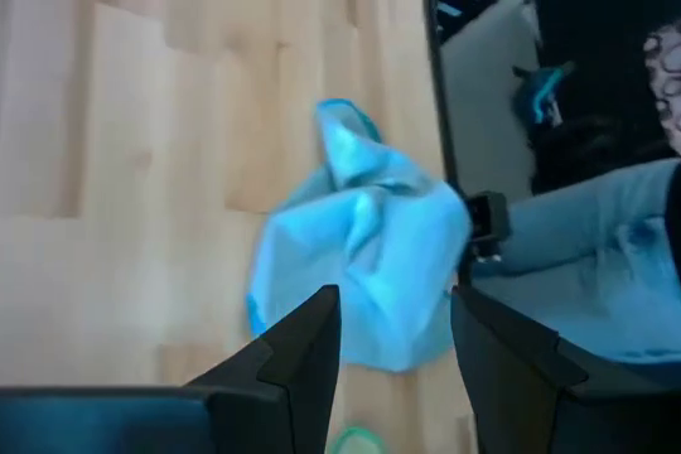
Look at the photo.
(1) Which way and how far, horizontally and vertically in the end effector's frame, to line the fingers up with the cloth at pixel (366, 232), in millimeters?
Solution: 6mm left and 62mm down.
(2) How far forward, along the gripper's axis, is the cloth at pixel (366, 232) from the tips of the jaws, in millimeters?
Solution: About 224mm.
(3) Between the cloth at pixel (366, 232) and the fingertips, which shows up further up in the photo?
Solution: The cloth at pixel (366, 232).
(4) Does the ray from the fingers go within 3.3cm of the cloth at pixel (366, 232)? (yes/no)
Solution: No.
